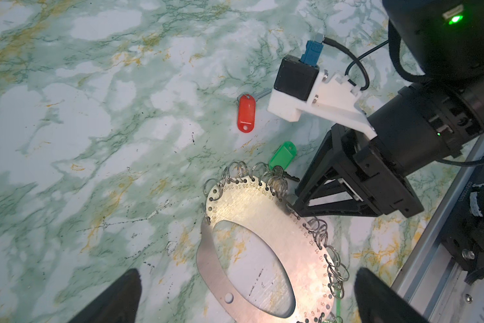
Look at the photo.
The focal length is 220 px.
Query: Would at least one of these be false in the camera view: 'the green tag at (283, 156) is right of the gripper', 'the gripper is left of the green tag at (283, 156)'?
Result: no
Query: In a coordinate system for this image where y increases upward, would the red-tagged key at (247, 101) get a lower y value than the green tag at (283, 156)?
Result: no
Query: In the camera view, which side of the green tag at (283, 156), left or right, faces toward the gripper?
Result: left
